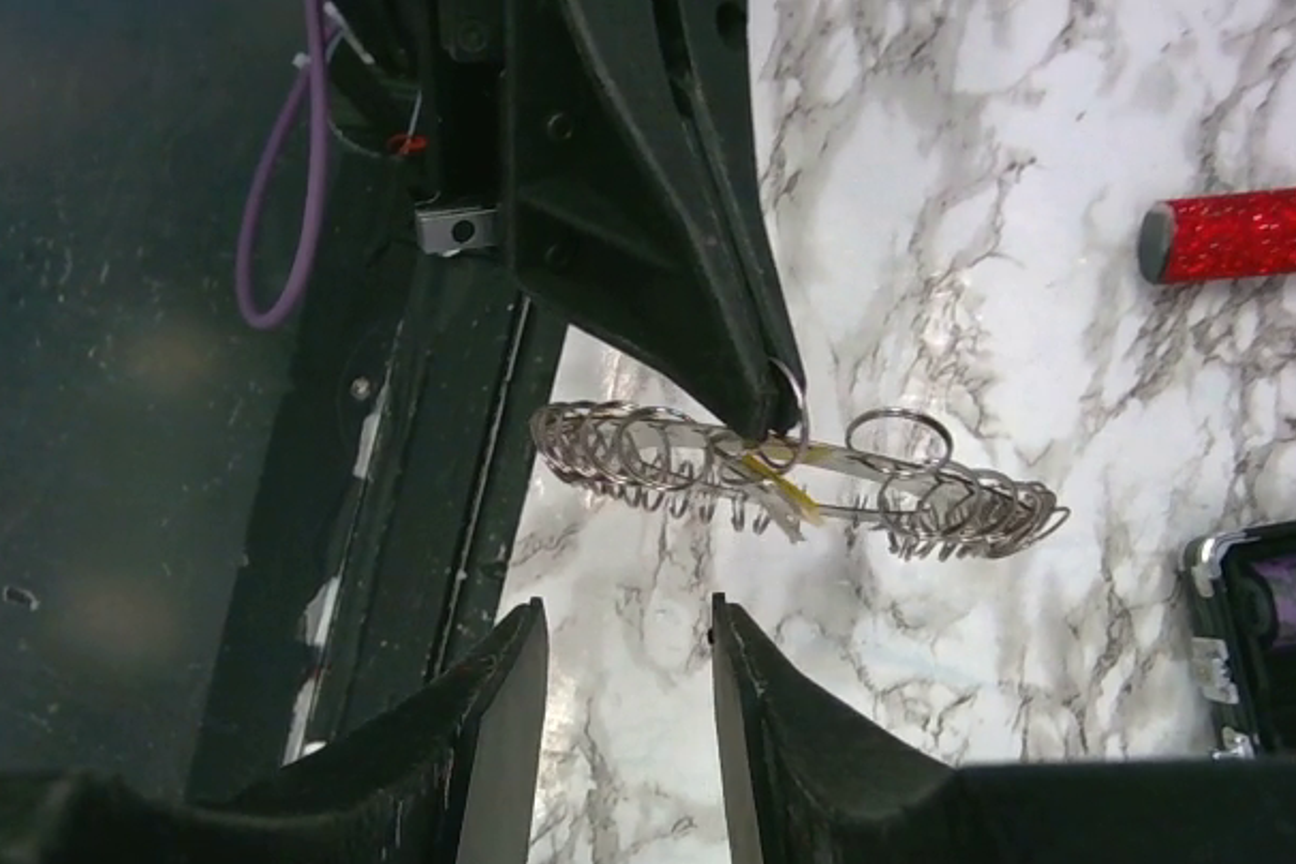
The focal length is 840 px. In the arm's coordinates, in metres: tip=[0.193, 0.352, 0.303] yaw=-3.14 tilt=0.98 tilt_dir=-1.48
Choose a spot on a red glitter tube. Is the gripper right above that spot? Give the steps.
Red glitter tube: pixel (1271, 229)
Where the gripper would land: (722, 605)
Gap right in the image ≈ 0.254 m
Gap up in the image ≈ 0.168 m
Image right, in the arm's axes = (cos(yaw), sin(yaw)) = (cos(-3.14), sin(-3.14)) = (-1.000, -0.002)
Image up, in the arm's axes = (-sin(yaw), cos(yaw)) = (0.002, -1.000)
Move = gap right · image right + gap up · image up = 0.254 · (-1.000, -0.002) + 0.168 · (0.002, -1.000) = (-0.254, -0.169) m
Target = tip + move = (0.193, 0.352) + (-0.254, -0.169) = (-0.061, 0.183) m
Length of the move = √((-0.254)² + (-0.169)²) = 0.305 m
Lined up (within 0.02 m)? 0.305 ≥ 0.02, so no
